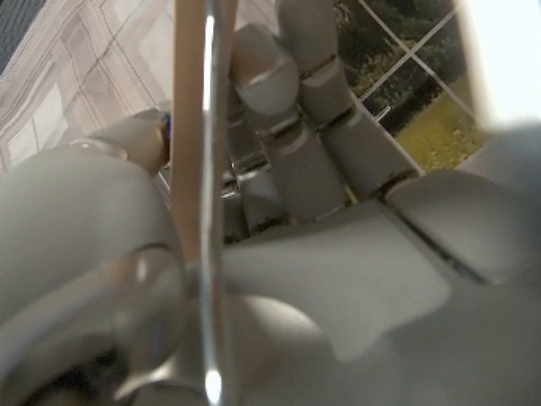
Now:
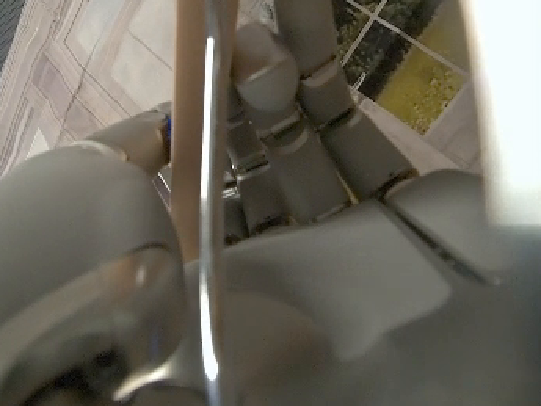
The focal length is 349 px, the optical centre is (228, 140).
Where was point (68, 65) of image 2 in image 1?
[99, 29]
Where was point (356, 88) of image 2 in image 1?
[378, 120]
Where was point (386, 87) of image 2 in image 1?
[408, 125]
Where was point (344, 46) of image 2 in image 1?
[374, 75]
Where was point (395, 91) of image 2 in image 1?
[416, 132]
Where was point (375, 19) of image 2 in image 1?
[411, 56]
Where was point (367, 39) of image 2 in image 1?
[399, 74]
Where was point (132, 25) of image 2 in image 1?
[170, 5]
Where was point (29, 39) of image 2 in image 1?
out of view
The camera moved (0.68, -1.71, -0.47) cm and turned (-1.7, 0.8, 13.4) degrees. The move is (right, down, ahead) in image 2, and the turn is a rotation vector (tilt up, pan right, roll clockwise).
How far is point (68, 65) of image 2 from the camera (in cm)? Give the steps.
Same point in image 1: (99, 29)
Lens distortion: small, but non-square pixels can throw off triangulation
Estimated depth ≈ 61.2 cm
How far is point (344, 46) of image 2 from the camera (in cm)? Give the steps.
Same point in image 1: (374, 75)
Lens distortion: small, but non-square pixels can throw off triangulation
Estimated depth ≈ 43.5 cm
